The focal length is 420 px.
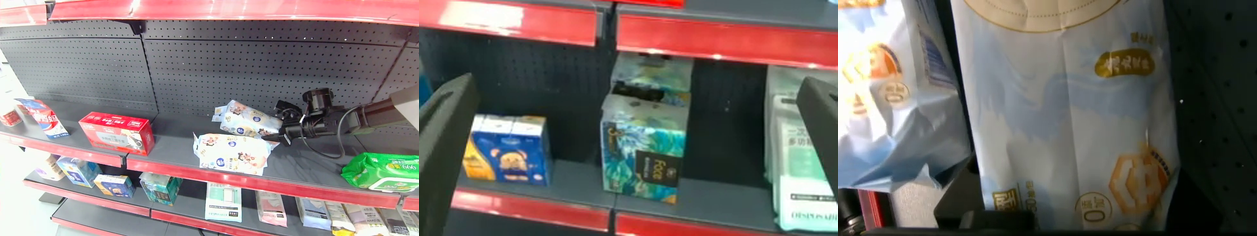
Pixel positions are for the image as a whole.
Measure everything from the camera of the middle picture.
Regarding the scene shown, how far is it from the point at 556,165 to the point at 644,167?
0.641 feet

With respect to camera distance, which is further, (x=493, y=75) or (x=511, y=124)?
(x=493, y=75)

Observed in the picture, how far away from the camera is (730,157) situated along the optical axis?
33.21 inches

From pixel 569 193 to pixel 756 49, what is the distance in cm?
43.5

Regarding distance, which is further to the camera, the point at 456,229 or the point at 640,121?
the point at 456,229

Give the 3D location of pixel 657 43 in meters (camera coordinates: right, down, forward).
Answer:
(0.033, -0.084, 0.469)

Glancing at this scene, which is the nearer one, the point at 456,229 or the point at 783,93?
the point at 783,93

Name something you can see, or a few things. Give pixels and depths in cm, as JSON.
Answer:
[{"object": "teal box", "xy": [645, 132], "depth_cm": 63.4}]

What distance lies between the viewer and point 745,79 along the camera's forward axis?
2.865 feet

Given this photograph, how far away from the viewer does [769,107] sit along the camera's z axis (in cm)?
77.3

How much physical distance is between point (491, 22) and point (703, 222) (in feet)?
1.560

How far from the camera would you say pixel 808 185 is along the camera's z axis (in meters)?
0.726

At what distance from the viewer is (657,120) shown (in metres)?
0.634

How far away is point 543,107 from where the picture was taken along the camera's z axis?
90.7 cm

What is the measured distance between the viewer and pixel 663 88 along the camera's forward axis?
26.97 inches

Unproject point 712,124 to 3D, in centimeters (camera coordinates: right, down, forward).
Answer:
(17.9, 1.3, 90.4)

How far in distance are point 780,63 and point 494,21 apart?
1.059 ft

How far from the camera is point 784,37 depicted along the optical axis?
453mm
